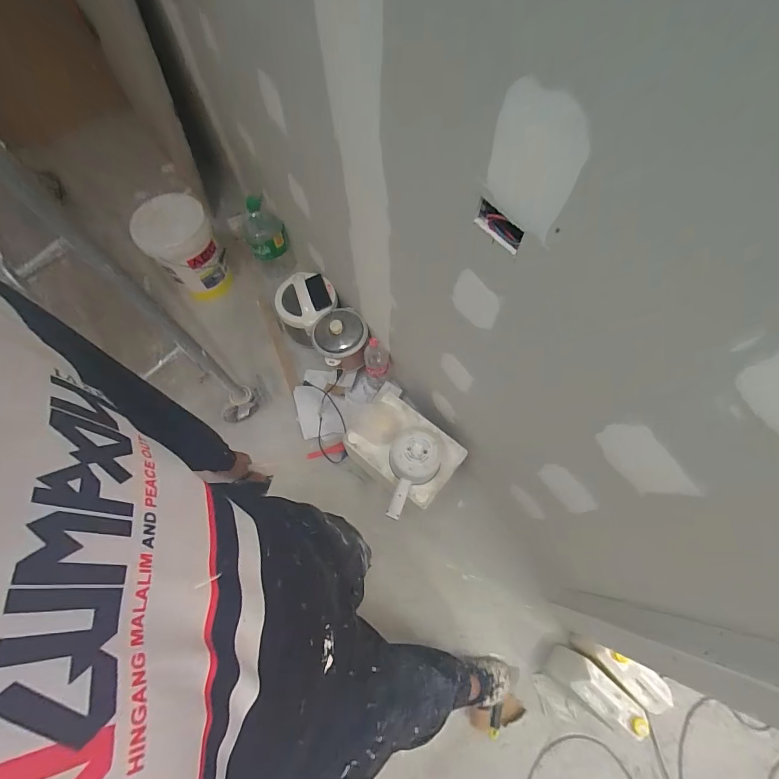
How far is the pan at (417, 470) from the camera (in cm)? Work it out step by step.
Edge pixels: (401, 434), (398, 519)
Actual size ~ 26.9 cm
Apparent size = sqrt((401 - 398)**2 + (519 - 434)**2) = 85 px
Focal length ~ 380 px
Depth = focal length * actual size / apparent size = 380 * 26.9 / 85 = 120.3 cm
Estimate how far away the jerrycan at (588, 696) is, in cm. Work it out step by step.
Edge pixels: (547, 651), (645, 739)
Actual size ~ 40.0 cm
Apparent size = sqrt((645 - 547)**2 + (739 - 651)**2) = 132 px
Depth = focal length * actual size / apparent size = 380 * 40.0 / 132 = 115.2 cm
